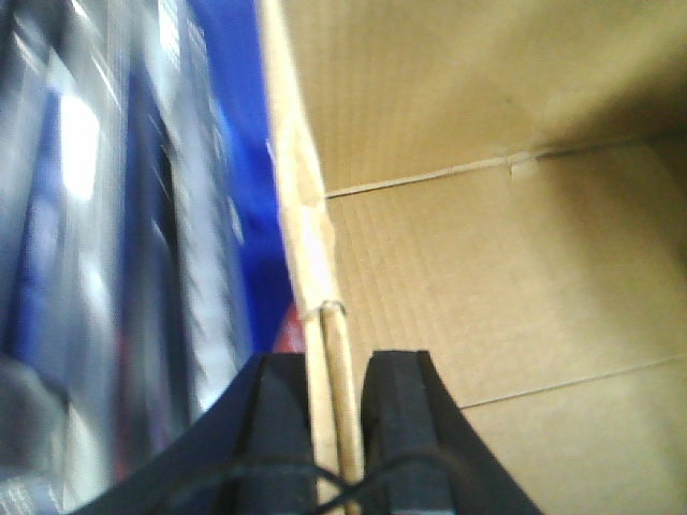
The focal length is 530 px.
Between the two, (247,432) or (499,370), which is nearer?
(247,432)

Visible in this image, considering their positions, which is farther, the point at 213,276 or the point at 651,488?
the point at 213,276

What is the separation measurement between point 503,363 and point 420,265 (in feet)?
0.238

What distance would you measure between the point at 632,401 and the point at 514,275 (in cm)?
9.0

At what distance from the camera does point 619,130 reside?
13.95 inches

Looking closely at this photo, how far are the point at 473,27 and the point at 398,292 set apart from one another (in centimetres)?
15.0

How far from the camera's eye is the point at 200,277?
40.4cm

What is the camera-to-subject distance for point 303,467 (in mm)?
79

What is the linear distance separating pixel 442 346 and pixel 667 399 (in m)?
0.123

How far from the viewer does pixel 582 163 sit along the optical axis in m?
0.358

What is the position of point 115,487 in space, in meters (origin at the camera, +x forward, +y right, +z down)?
(0.069, -0.027, 0.032)

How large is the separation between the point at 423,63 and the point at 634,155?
18.8cm

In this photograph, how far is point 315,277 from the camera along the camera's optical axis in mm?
107

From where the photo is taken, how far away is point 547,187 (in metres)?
0.349

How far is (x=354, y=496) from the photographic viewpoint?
2.94 inches

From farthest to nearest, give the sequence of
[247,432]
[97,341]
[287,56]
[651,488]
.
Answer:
1. [97,341]
2. [651,488]
3. [287,56]
4. [247,432]

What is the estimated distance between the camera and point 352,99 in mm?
276

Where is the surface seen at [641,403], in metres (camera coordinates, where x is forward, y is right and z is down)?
(0.291, 0.169, 0.092)

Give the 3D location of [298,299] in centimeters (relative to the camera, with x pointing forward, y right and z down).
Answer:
(10.4, -0.6, 1.3)

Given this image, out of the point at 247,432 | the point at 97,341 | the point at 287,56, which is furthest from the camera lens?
the point at 97,341

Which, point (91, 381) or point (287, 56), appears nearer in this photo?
point (287, 56)

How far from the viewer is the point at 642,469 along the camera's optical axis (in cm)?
27.8

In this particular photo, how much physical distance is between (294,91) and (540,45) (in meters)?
0.194
